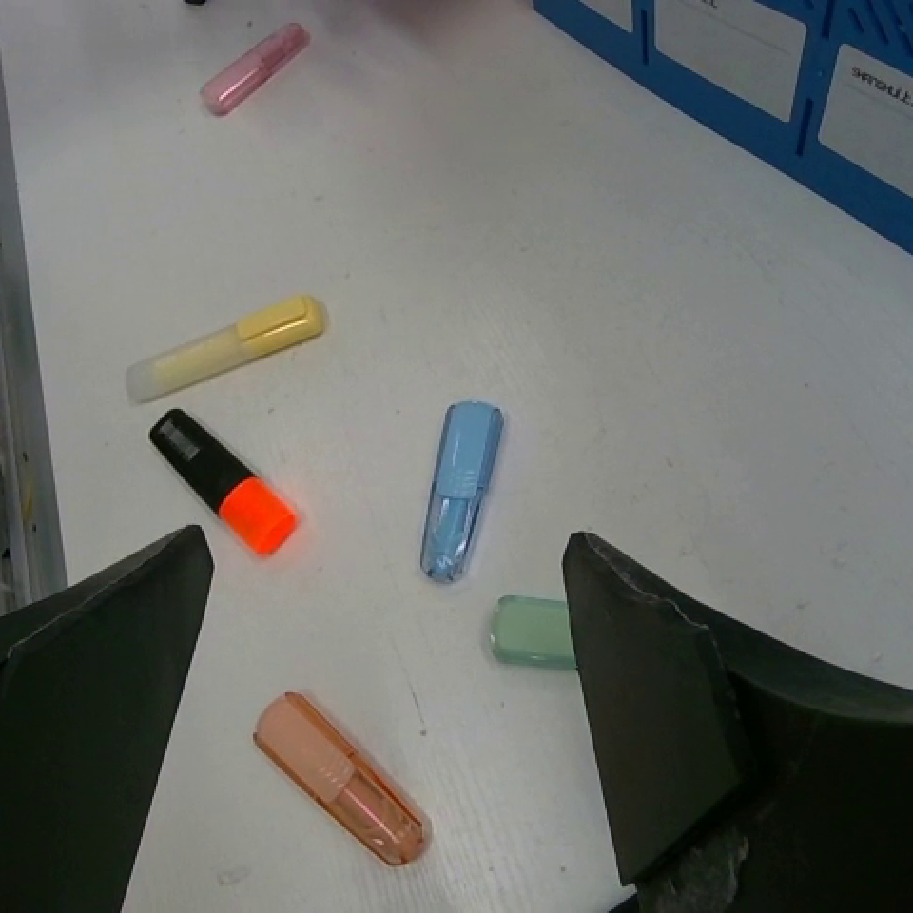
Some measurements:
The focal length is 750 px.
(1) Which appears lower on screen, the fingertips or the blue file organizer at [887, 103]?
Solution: The fingertips.
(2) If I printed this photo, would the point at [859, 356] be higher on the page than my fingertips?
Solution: Yes.
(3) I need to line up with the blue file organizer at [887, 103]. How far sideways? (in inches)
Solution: 7.5 in right.
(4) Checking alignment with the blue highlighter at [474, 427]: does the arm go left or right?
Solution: Right.
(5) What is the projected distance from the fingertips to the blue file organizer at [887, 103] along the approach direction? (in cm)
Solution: 21.4 cm.
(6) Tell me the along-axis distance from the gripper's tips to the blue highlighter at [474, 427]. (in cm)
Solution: 15.1 cm.
